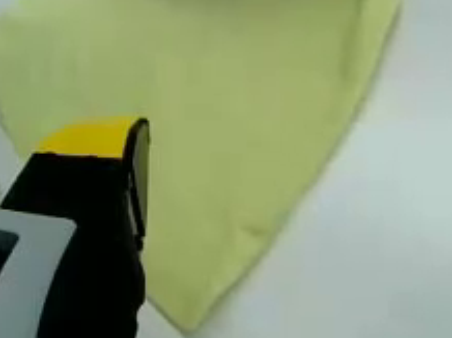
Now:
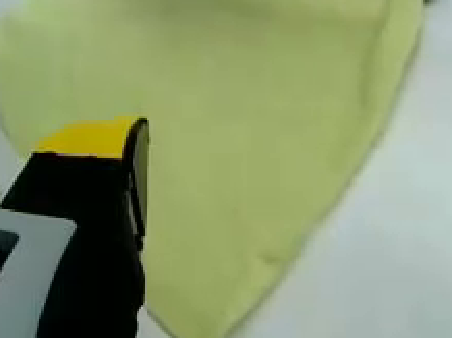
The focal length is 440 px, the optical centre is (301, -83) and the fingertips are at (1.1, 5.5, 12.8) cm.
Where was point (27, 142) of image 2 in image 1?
[27, 140]
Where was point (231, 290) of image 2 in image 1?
[216, 260]
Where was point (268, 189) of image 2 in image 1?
[253, 165]
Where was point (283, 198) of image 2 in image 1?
[267, 173]
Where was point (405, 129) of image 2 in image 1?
[385, 102]
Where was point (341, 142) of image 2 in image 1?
[322, 116]
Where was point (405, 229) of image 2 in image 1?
[387, 201]
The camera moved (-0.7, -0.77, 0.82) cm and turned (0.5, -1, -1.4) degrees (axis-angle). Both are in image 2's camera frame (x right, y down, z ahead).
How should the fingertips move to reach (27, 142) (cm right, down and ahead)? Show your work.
Same point in image 1: (27, 140)
Lens distortion: too large to triangulate
Depth ≈ 22.4 cm
Right of the camera ≈ -18.2 cm
Down from the camera ≈ 15.0 cm
From the fingertips = (right, down, depth) − fingertips = (-18.2, 15.0, 22.4) − (1.1, 5.5, 12.8) = (-19.3, 9.5, 9.6) cm
Would the fingertips close on that exact spot? no
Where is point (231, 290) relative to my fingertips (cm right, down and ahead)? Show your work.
Same point in image 1: (216, 260)
Lens distortion: too large to triangulate
Depth ≈ 13.0 cm
Right of the camera ≈ -2.8 cm
Down from the camera ≈ 15.2 cm
From the fingertips = (right, down, depth) − fingertips = (-2.8, 15.2, 13.0) − (1.1, 5.5, 12.8) = (-3.9, 9.7, 0.2) cm
Would the fingertips close on that exact spot? no
